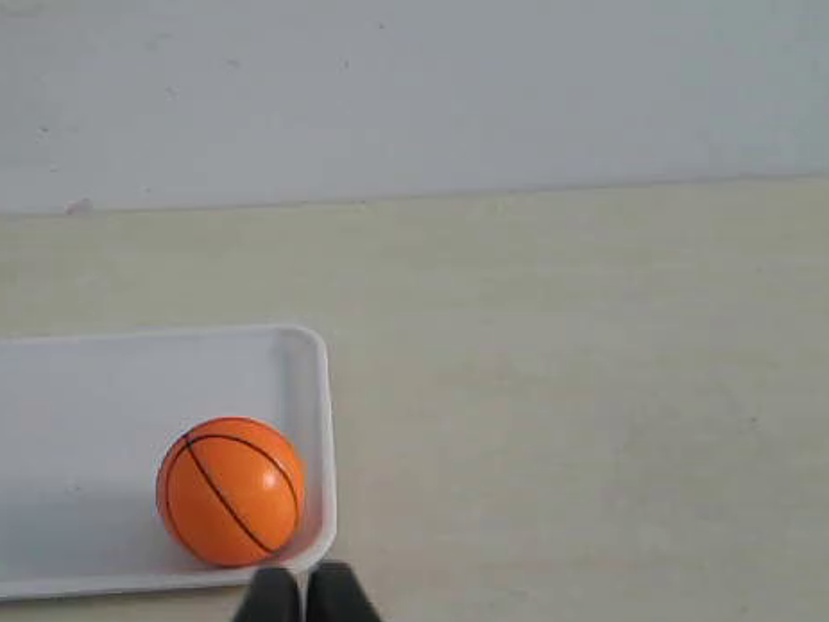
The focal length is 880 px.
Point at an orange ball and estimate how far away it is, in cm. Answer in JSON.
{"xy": [230, 479], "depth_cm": 33.4}
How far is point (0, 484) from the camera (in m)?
0.423
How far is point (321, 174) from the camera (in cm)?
66.4
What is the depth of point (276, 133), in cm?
64.7
